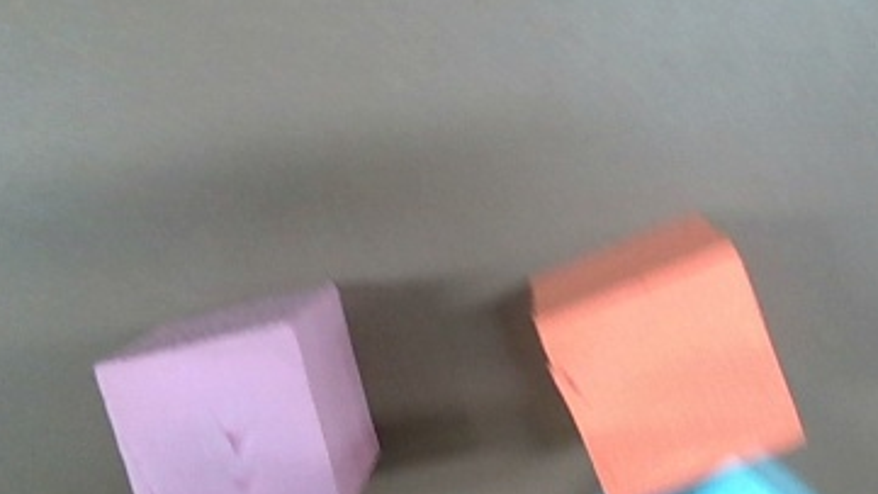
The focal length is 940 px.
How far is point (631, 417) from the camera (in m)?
0.27
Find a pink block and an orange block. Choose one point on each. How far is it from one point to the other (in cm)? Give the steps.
Pink block: pixel (237, 410), depth ≈ 26.9 cm
Orange block: pixel (665, 366), depth ≈ 26.3 cm
Difference in the image plane ≈ 12.2 cm
Depth difference = 26.9 − 26.3 = 0.6 cm
Total distance = √(difference in the image plane² + depth difference²) = √(12.2² + 0.6²) = 12.2 cm
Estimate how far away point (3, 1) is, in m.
0.30
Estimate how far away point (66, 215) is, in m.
0.32
